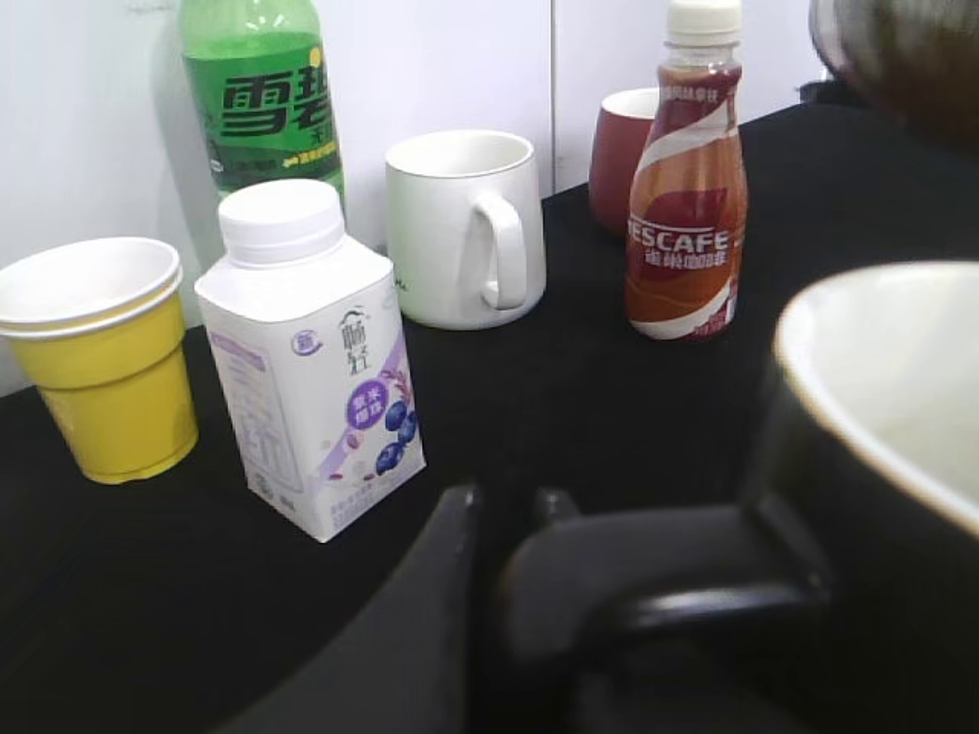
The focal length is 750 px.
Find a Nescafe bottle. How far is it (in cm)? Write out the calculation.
Position in the image: (687, 199)
Edges: (636, 167), (743, 172)
Apparent span = sqrt((743 - 636)**2 + (172 - 167)**2) = 107 px
Real span ~ 5.0 cm
Depth = focal length * real span / apparent span = 750 * 5.0 / 107 = 35.0 cm
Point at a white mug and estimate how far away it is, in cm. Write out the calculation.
Position in the image: (461, 224)
Edges: (384, 235), (541, 224)
Apparent span = sqrt((541 - 384)**2 + (235 - 224)**2) = 157 px
Real span ~ 8.7 cm
Depth = focal length * real span / apparent span = 750 * 8.7 / 157 = 41.6 cm
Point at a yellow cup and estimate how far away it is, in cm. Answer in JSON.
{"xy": [100, 352], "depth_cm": 27.9}
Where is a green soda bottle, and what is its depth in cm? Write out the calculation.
Position in the image: (262, 92)
Edges: (198, 110), (328, 89)
Apparent span = sqrt((328 - 198)**2 + (110 - 89)**2) = 132 px
Real span ~ 5.7 cm
Depth = focal length * real span / apparent span = 750 * 5.7 / 132 = 32.4 cm
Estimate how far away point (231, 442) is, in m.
0.330
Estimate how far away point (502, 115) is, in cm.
52.8
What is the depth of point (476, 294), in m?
0.398
